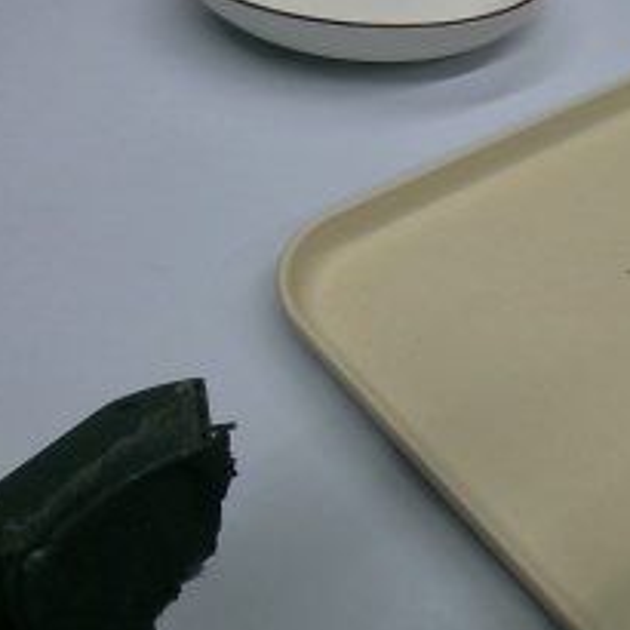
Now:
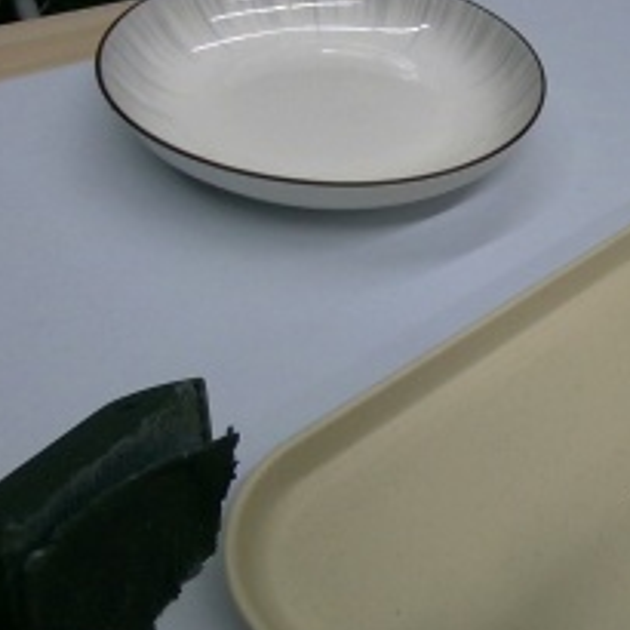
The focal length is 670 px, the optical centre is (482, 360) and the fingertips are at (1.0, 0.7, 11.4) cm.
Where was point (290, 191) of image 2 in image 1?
[320, 32]
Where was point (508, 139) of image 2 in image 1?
out of view
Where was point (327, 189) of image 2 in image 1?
[354, 29]
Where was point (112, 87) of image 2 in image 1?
out of view
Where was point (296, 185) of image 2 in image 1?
[326, 26]
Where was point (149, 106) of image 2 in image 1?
out of view
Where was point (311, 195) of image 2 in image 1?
[340, 37]
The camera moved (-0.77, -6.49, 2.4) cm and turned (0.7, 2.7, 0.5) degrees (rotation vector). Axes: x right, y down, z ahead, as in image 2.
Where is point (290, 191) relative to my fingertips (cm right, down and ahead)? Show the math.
Match in image 1: (320, 32)
Lens distortion: small
Without the rotation = (320, 32) rotated by (-0.7, -2.7, -0.5) degrees = (284, 40)
Parallax in y = 40 - 191 = -151 px
Pixels from centre = 40 - 360 = -320 px
Depth = (focal length × move down - pixels from centre × move ahead) / parallax = (670 × (-6.49) - (-320) × 2.4) / (-151) = (-4348.3 - (-768)) / (-151) = -3580.3 / (-151) = 23.7 cm
Right of the camera = (x - centre x) × depth / focal length = (290 - 482) × 23.7 / 670 = -6.8 cm
Down from the camera = (y - centre y) × depth / focal length = (191 - 360) × 23.7 / 670 = -6.0 cm
Offset = (right, down, depth) - fingertips = (-6.8, -6.0, 23.7) - (1.0, 0.7, 11.4) = (-7.8, -6.7, 12.3) cm
Between the fingers? no
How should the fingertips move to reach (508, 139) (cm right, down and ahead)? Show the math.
Match in image 1: out of view, so can't triangulate
Depth by eye ≈ 28.1 cm
Right of the camera = (x - centre x) × depth / focal length = (508 - 482) × 28.1 / 670 = 1.1 cm
Down from the camera = (y - centre y) × depth / focal length = (139 - 360) × 28.1 / 670 = -9.3 cm
Offset = (right, down, depth) - fingertips = (1.1, -9.3, 28.1) - (1.0, 0.7, 11.4) = (0.1, -10.0, 16.7) cm
Between the fingers? no
